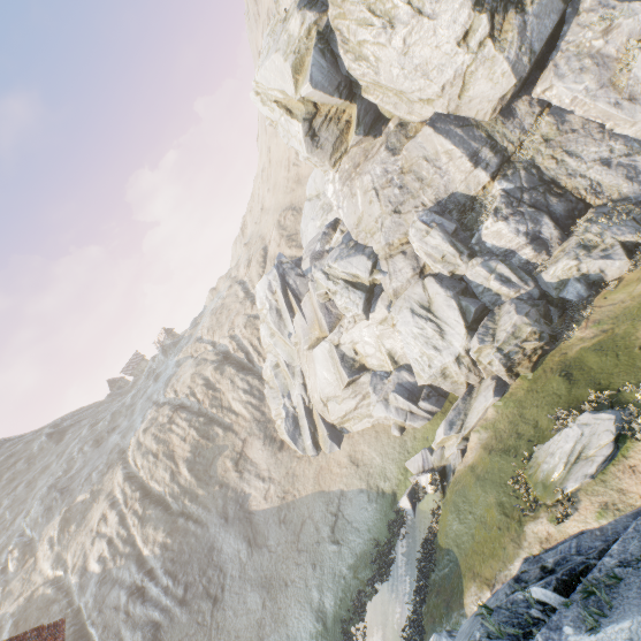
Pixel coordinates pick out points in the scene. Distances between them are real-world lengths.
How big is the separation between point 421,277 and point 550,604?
20.1 m

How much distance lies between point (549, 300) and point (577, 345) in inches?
139

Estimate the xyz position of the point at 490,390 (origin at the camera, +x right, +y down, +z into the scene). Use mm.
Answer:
(8473, 3542, 18248)

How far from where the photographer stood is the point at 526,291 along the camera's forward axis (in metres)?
18.8

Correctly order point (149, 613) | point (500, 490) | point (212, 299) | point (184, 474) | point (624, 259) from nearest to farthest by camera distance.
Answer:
point (500, 490) < point (624, 259) < point (149, 613) < point (184, 474) < point (212, 299)

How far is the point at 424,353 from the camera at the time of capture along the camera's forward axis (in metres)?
21.4

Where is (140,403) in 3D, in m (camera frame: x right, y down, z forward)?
(-30.19, 14.08, 61.06)

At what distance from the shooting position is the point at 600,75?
57.4 feet

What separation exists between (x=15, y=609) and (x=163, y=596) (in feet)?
70.8

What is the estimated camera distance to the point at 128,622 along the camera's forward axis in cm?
2678

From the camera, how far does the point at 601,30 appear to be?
16981 millimetres

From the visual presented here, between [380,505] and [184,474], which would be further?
[184,474]

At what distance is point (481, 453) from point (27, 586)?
5047 centimetres

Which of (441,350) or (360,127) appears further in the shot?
(360,127)

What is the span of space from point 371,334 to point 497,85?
15.3 m

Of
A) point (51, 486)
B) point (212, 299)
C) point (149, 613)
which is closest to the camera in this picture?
point (149, 613)

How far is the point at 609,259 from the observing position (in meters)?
16.0

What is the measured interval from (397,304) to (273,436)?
17203mm

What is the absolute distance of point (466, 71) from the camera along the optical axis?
19.5 m

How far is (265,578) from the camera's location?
79.0 ft

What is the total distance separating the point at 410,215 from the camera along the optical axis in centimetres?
2340

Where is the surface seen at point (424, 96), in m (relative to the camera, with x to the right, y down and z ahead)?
(5.83, -12.58, 21.44)

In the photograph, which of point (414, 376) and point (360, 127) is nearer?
point (414, 376)
